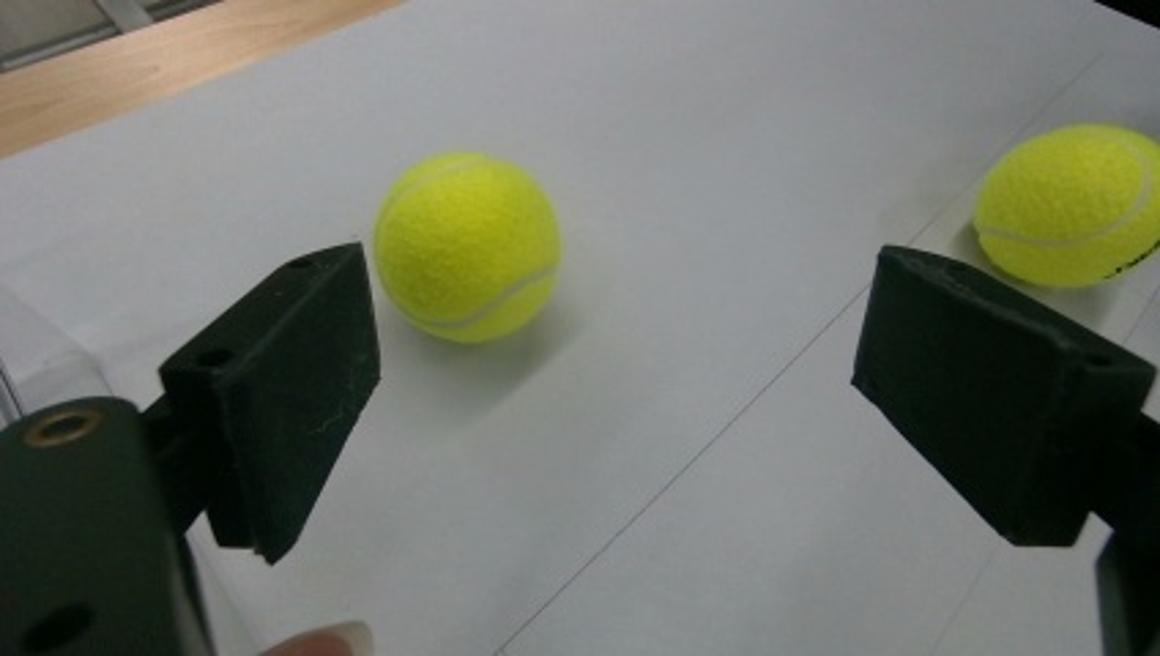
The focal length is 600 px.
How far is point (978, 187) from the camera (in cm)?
30.2
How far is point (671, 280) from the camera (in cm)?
25.3
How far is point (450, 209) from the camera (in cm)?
18.5
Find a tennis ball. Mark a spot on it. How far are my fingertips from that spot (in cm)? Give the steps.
Where the fingertips would meet: at (606, 302), depth ≈ 10.8 cm
Tennis ball: at (466, 228), depth ≈ 18.4 cm
Ahead = object depth - fingertip depth = 18.4 - 10.8 = 7.6 cm
Right of the fingertips ≈ -4.0 cm
Down from the fingertips ≈ -2.6 cm
Total distance = sqrt(ahead^2 + right^2 + down^2) = sqrt(7.6^2 + (-4.0)^2 + (-2.6)^2) = 9.0 cm
